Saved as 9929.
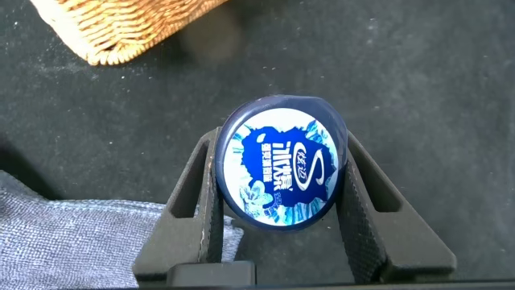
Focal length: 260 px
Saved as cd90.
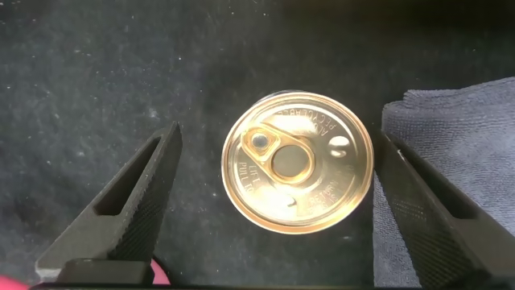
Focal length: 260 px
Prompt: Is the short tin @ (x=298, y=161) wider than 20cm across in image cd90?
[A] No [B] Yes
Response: A

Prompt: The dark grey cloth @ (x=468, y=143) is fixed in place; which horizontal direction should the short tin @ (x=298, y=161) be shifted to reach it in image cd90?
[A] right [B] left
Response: A

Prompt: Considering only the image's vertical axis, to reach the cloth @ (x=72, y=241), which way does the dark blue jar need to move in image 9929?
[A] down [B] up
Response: A

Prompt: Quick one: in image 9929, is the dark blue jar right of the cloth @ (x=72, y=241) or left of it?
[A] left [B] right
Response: B

